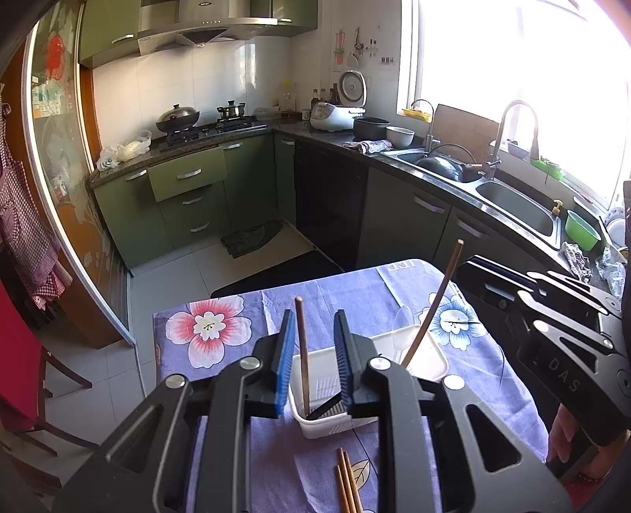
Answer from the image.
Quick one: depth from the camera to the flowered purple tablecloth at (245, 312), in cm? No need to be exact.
42 centimetres
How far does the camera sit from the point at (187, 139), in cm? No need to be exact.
132 centimetres
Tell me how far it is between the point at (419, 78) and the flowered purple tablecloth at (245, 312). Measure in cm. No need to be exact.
161 centimetres
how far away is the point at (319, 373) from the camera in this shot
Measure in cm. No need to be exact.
20 centimetres
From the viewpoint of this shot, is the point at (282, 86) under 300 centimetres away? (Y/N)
Y
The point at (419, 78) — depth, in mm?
1104 millimetres
